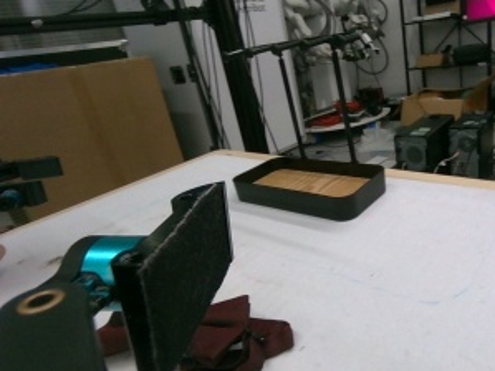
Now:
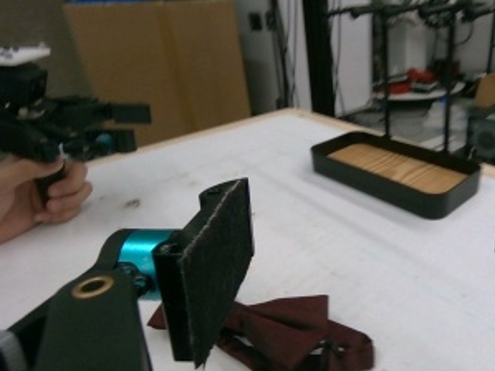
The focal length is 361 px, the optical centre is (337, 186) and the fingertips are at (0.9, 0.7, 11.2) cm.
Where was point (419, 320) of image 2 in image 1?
[333, 302]
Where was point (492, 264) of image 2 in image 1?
[396, 246]
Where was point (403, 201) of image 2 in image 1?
[318, 210]
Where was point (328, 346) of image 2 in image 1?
[248, 334]
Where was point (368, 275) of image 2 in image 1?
[289, 276]
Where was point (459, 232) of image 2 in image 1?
[369, 226]
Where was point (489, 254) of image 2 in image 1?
[395, 239]
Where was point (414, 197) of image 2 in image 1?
[326, 204]
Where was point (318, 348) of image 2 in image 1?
[240, 341]
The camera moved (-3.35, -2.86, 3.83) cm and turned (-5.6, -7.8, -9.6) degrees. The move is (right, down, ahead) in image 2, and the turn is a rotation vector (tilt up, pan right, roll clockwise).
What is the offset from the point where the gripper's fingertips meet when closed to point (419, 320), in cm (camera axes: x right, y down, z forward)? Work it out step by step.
Same point in image 1: (333, 302)
Lens distortion: small
With the camera's turn undone = (333, 302) rotated by (5.6, 7.8, 9.6) degrees = (366, 266)
Shift in y = 266 - 320 = -54 px
Pixels from centre = 266 - 186 = 80 px
Depth = (focal length * move down - pixels from centre * move ahead) / shift = (361 * (-2.86) - 80 * 3.83) / (-54) = (-1032.46 - 306.4) / (-54) = -1338.86 / (-54) = 24.8 cm
Right of the camera = (x - centre x) * depth / focal length = (419 - 337) * 24.8 / 361 = 5.6 cm
Down from the camera = (y - centre y) * depth / focal length = (320 - 186) * 24.8 / 361 = 9.2 cm
Offset = (right, down, depth) - fingertips = (5.6, 9.2, 24.8) - (0.9, 0.7, 11.2) = (4.7, 8.5, 13.6) cm
Is that point where the fingertips would close? no
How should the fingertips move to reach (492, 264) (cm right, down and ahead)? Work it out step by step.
Same point in image 1: (396, 246)
Lens distortion: small
With the camera's turn undone = (396, 246) rotated by (5.6, 7.8, 9.6) degrees = (438, 225)
Shift in x = 438 - 492 = -54 px
Pixels from centre = 438 - 337 = 101 px
Depth = (focal length * move right - pixels from centre * move ahead) / shift = (361 * (-3.35) - 101 * 3.83) / (-54) = (-1209.35 - 386.83) / (-54) = -1596.18 / (-54) = 29.6 cm
Right of the camera = (x - centre x) * depth / focal length = (492 - 337) * 29.6 / 361 = 12.7 cm
Down from the camera = (y - centre y) * depth / focal length = (264 - 186) * 29.6 / 361 = 6.4 cm
Offset = (right, down, depth) - fingertips = (12.7, 6.4, 29.6) - (0.9, 0.7, 11.2) = (11.8, 5.7, 18.4) cm
Is that point where the fingertips would close? no
